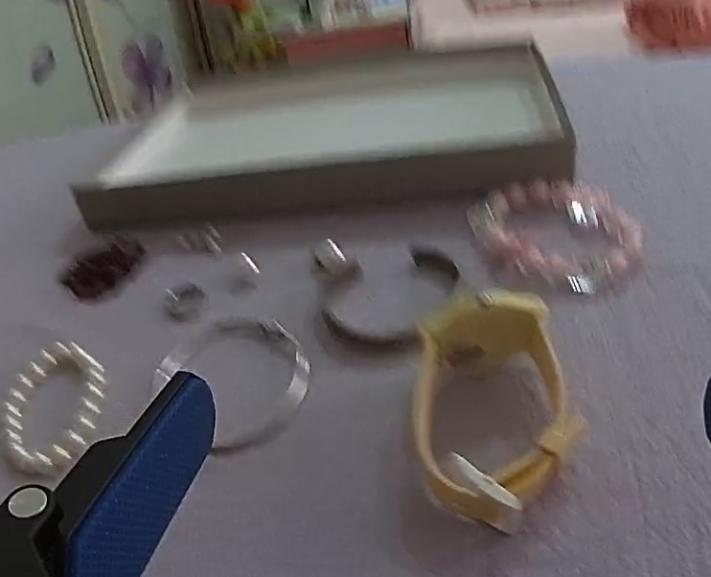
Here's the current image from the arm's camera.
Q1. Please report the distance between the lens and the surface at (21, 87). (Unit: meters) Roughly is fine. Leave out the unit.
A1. 1.21

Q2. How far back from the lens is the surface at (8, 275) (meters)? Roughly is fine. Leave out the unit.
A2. 0.36

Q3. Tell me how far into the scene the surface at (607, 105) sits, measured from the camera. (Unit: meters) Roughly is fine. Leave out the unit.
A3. 0.39

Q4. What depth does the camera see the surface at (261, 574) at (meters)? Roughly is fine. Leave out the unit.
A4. 0.17

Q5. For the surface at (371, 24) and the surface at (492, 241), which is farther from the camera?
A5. surface at (371, 24)

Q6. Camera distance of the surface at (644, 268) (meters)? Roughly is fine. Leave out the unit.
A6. 0.25

